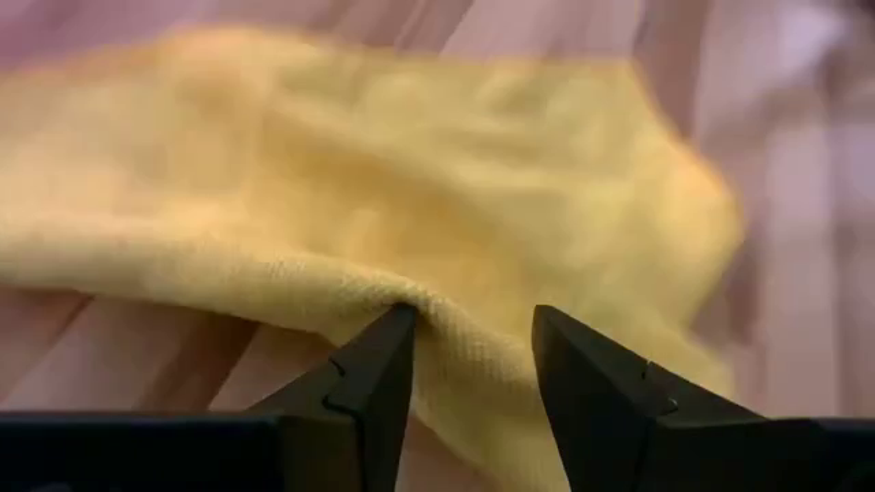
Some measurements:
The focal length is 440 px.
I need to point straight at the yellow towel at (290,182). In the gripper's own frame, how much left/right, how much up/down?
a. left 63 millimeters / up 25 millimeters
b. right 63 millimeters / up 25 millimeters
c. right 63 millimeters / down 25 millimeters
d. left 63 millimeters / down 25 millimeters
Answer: a.
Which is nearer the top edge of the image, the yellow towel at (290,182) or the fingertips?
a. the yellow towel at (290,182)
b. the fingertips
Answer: a.
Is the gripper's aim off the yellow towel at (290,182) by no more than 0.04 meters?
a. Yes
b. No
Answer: b.
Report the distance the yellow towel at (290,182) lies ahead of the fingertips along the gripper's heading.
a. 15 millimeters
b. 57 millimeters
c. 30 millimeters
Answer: b.
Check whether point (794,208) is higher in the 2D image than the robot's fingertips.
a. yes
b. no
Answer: a.
